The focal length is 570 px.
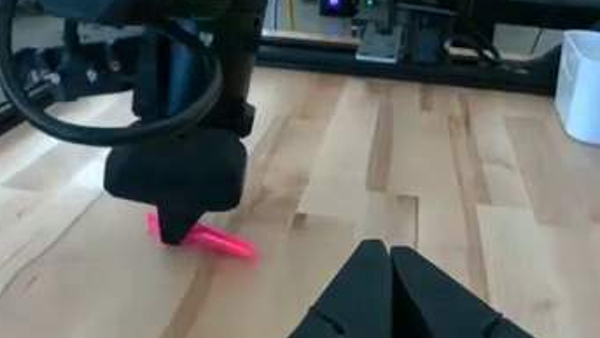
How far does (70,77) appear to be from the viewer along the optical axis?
0.994 feet

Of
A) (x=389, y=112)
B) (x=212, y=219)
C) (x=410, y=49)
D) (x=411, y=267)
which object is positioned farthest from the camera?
(x=410, y=49)

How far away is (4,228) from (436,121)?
38.2 centimetres

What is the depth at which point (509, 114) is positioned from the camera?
585 millimetres

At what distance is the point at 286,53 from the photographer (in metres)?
0.69

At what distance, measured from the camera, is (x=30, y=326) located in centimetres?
29.7

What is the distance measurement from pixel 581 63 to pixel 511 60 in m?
0.17

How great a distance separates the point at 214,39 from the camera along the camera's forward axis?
295 millimetres

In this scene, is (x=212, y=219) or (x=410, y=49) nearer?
(x=212, y=219)

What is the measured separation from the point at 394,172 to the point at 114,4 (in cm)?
28.7

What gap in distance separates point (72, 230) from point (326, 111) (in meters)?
0.28

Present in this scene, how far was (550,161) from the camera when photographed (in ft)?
1.59

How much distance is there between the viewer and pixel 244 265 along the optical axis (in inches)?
13.65

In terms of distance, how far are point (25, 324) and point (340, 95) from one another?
398mm

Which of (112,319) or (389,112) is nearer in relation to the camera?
(112,319)

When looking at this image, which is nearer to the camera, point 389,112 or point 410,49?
point 389,112

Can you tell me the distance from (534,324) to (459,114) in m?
0.31

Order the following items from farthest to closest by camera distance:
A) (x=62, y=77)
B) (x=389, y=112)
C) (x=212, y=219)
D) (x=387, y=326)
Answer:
(x=389, y=112), (x=212, y=219), (x=62, y=77), (x=387, y=326)

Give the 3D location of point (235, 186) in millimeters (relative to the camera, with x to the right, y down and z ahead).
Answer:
(-30, 8, 275)

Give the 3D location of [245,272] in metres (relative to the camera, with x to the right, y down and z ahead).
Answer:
(-0.031, 0.061, 0.340)

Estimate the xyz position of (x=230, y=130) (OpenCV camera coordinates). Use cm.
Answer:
(-3.8, -2.1, 31.9)

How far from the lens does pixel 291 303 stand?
316mm

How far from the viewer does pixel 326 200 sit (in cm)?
41.6
